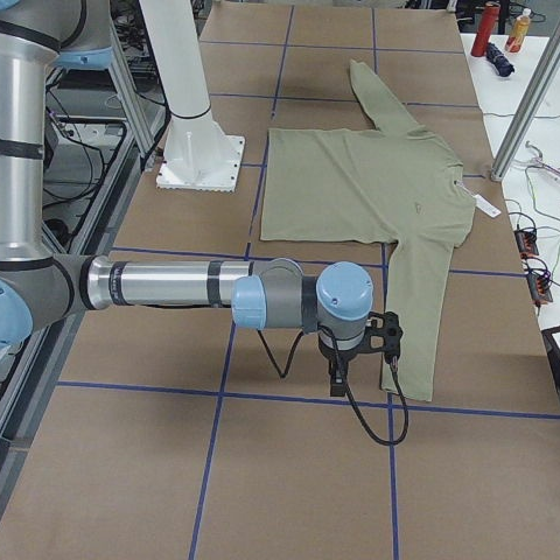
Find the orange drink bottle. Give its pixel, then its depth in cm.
(519, 30), 203.8 cm
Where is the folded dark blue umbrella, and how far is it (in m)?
(494, 54), 2.042 m
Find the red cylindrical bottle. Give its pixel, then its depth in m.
(487, 26), 1.962 m
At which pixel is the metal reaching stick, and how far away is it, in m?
(557, 175), 1.605 m
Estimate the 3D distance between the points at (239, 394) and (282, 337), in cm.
17.8
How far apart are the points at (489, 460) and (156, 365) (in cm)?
79.5
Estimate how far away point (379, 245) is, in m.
1.276
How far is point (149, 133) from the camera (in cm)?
139.9
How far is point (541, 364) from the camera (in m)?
1.067
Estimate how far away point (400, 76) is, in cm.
180.7
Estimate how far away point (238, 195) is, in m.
1.401
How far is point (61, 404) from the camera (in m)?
1.006
